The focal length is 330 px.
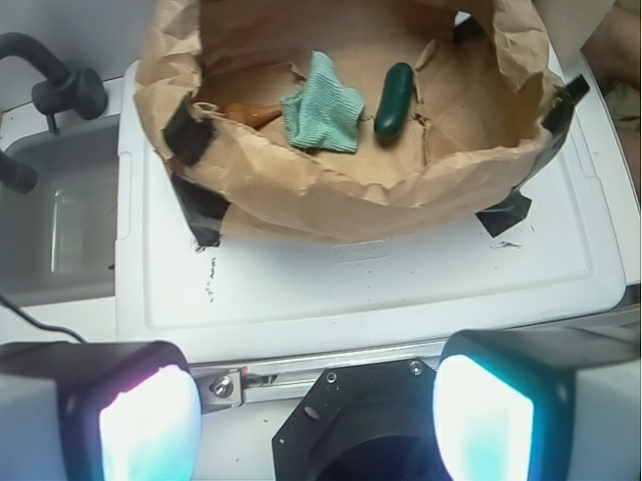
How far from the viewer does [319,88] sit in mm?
260

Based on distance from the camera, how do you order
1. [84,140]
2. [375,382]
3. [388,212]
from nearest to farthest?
[388,212], [375,382], [84,140]

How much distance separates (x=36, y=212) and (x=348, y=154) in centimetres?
34.4

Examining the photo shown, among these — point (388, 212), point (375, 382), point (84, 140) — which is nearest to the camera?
point (388, 212)

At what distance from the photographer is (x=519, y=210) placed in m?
0.26

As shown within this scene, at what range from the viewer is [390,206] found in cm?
14.1

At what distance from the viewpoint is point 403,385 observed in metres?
0.22

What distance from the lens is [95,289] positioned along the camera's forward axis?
0.29 meters

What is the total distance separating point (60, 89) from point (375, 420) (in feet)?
1.24

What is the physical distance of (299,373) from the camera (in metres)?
0.25

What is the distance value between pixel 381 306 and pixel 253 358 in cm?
10.7

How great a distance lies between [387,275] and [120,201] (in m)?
0.23

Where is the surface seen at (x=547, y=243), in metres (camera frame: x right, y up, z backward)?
(0.192, 0.002, -0.252)

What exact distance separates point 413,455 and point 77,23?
16.50 inches

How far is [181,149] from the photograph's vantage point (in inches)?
6.60

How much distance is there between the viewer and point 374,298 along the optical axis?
10.07 inches

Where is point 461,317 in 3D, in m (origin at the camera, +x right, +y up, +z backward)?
(0.118, -0.054, -0.246)

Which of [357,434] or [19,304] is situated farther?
[19,304]

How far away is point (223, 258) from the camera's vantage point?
0.889ft

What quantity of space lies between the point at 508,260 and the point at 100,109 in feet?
1.33

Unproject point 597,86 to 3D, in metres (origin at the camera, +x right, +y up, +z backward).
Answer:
(0.272, 0.148, -0.275)

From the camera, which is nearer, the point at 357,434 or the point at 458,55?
the point at 357,434
